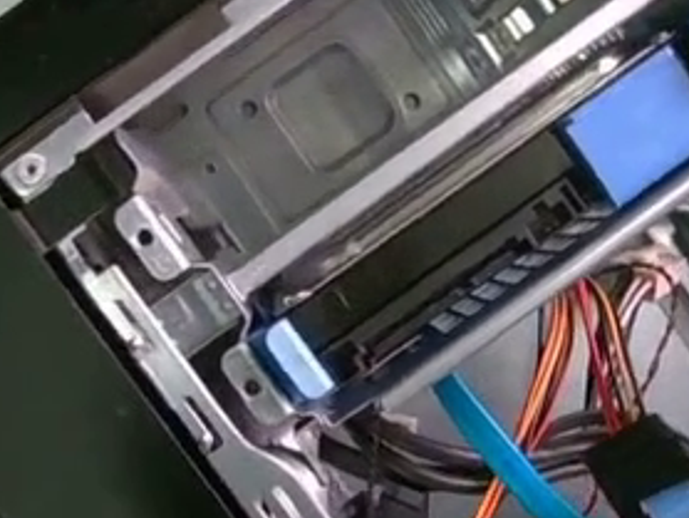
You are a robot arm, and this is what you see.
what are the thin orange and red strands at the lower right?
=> electrical wires
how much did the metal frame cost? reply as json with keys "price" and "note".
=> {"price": null, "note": "can't tell the price from the photo"}
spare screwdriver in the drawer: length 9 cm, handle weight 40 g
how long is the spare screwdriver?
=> the spare screwdriver is 9 cm long.
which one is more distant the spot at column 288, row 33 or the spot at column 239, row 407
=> The spot at column 288, row 33.
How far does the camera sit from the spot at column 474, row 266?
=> 7.9 in.
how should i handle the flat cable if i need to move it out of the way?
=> gently, without creasing or yanking it
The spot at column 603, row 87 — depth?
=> 7.8 in.
